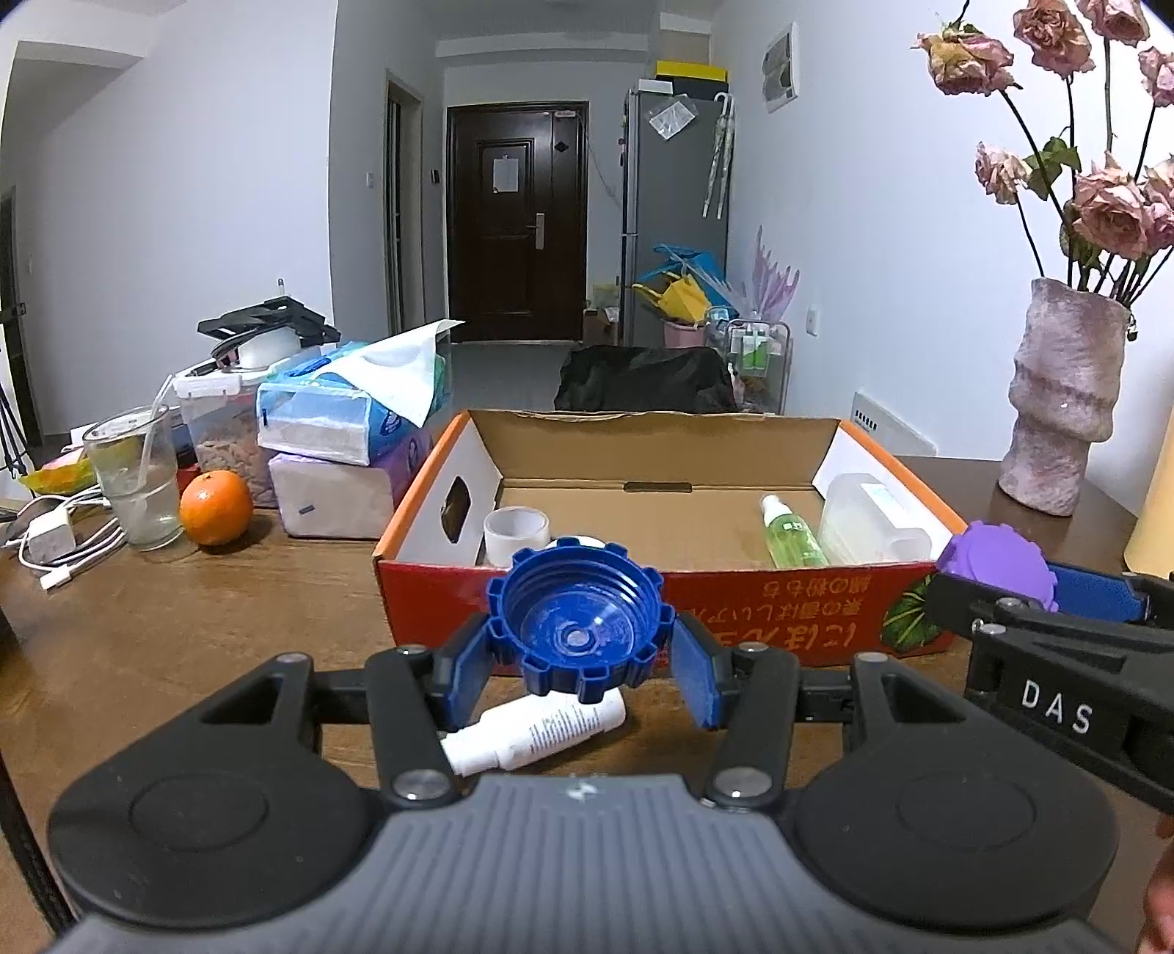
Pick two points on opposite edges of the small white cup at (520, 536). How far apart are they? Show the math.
Physical size ≈ 4.3 cm
Opposite edges: (484, 539), (549, 535)
Apparent size = √((549 - 484)² + (539 - 535)²) = 65 px
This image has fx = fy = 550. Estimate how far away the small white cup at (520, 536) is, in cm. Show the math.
Depth = focal length × physical size / apparent size = 550 × 4.3 / 65 = 36.4 cm
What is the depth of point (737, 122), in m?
2.295
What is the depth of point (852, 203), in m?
1.335
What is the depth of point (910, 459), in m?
0.557
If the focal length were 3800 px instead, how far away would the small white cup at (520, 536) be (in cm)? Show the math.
Depth = focal length × physical size / apparent size = 3800 × 4.3 / 65 = 251.4 cm
